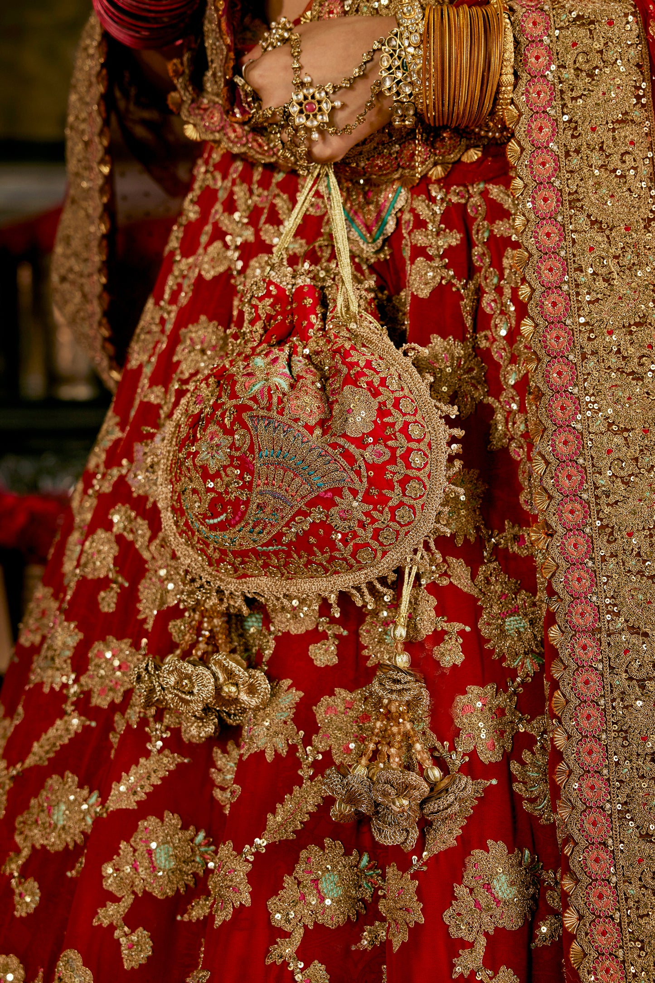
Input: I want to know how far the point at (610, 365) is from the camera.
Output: I'd say 729mm.
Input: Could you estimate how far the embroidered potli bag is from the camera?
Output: It's about 690mm away.
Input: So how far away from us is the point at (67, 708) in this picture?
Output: That's 837mm.
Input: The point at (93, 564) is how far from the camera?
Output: 860mm, roughly.
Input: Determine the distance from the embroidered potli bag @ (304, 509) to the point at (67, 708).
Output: About 254mm, straight-line.
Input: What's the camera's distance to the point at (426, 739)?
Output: Close to 719mm.
